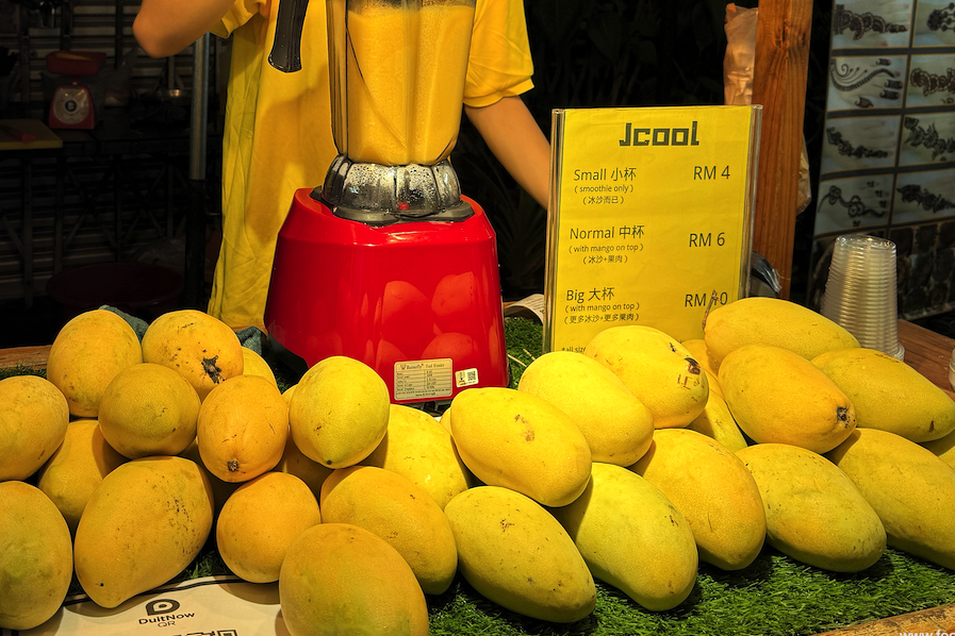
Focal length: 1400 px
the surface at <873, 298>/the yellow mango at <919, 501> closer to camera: The yellow mango at <919, 501>.
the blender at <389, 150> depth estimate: 1.36 meters.
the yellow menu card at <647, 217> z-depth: 1.37 meters.
